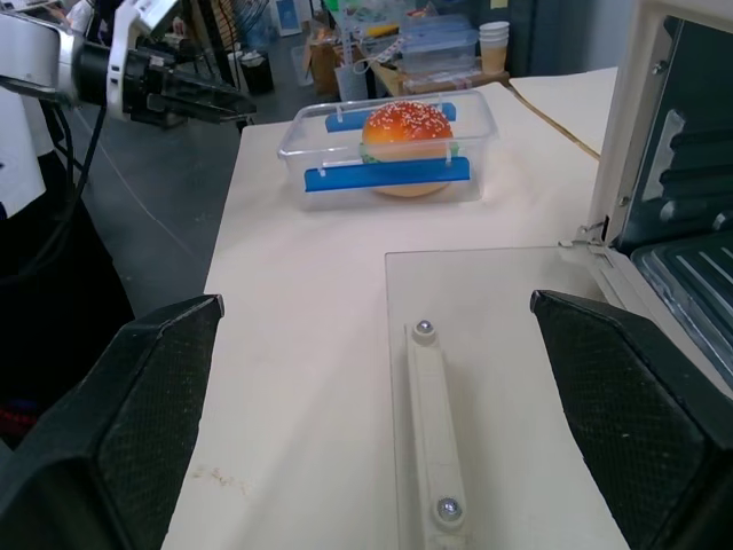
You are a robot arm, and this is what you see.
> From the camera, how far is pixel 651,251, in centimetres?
About 28 cm.
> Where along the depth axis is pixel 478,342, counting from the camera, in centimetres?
The camera is 29 cm from pixel 478,342.
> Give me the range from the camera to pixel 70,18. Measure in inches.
About 14 in from the camera.
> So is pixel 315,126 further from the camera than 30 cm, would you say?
yes
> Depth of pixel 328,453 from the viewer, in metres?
Depth: 0.24 m.
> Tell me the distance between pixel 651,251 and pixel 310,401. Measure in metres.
The distance is about 0.23 m.
